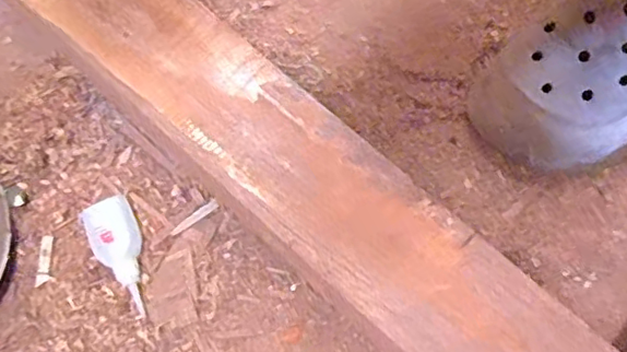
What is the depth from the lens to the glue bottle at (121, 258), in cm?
43.6
